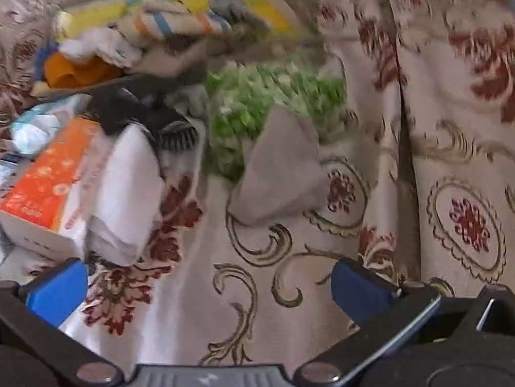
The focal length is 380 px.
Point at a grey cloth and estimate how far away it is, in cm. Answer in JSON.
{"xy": [277, 172], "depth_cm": 29.0}
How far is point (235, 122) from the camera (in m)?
0.33
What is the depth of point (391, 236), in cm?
23.1
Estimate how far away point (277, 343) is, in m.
0.22
